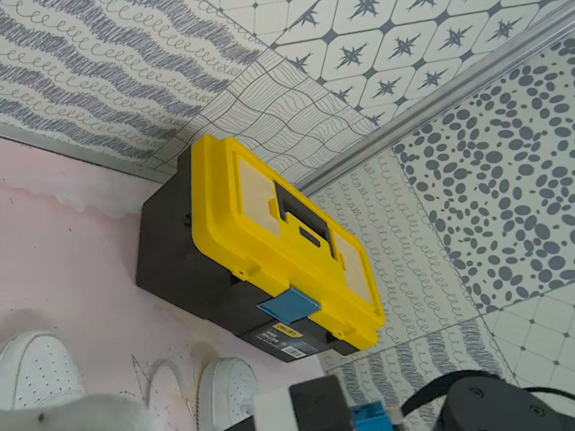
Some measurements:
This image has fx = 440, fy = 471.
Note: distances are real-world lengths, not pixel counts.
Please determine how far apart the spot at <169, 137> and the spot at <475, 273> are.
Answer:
55.1 centimeters
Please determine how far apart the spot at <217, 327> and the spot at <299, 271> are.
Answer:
17.9 centimeters
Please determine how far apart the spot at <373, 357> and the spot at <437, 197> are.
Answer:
30.0 centimeters
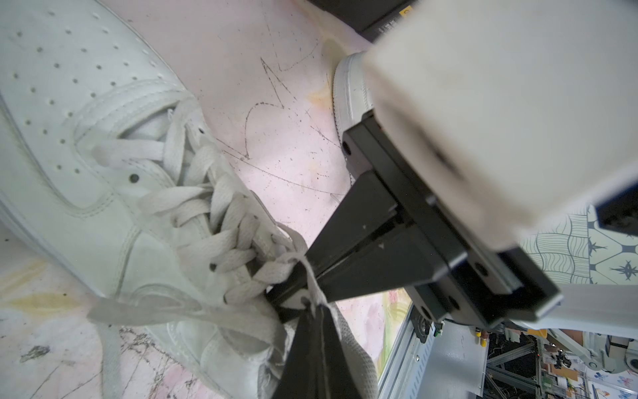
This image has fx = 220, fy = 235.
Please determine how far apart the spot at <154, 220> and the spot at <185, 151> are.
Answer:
3.4 centimeters
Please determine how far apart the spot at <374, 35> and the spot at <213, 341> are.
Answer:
43.1 centimeters
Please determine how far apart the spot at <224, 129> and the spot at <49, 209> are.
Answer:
12.3 centimeters
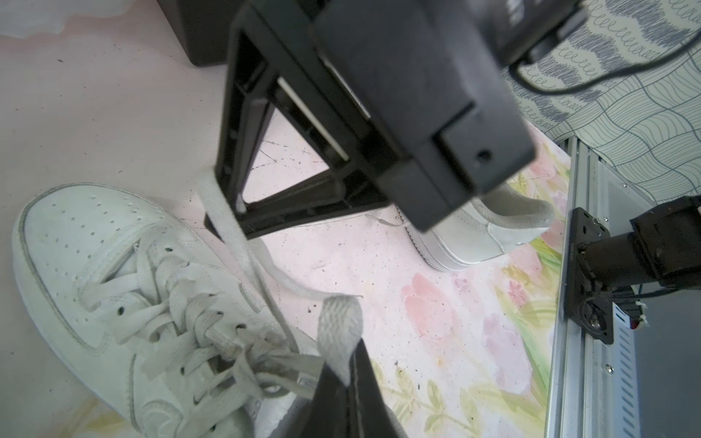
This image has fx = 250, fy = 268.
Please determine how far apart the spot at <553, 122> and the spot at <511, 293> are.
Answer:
45.1 centimeters
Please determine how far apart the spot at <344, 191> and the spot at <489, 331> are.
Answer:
29.0 centimeters
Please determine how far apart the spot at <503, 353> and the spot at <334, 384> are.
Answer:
29.1 centimeters
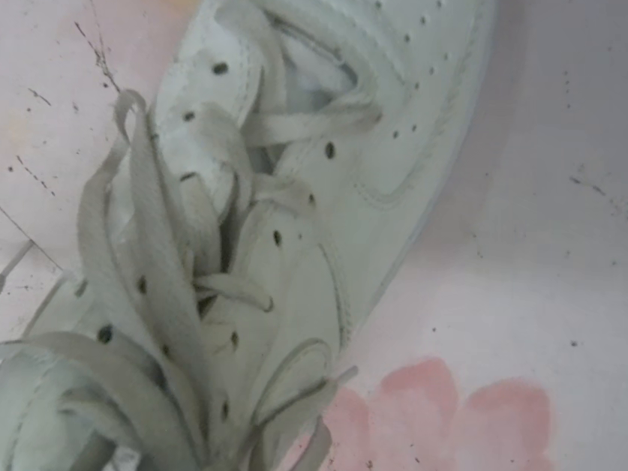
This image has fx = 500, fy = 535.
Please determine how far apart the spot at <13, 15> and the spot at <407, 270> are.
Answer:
18.1 centimeters
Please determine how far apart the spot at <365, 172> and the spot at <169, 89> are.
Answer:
5.5 centimeters
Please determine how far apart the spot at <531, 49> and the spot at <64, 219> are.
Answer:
18.4 centimeters
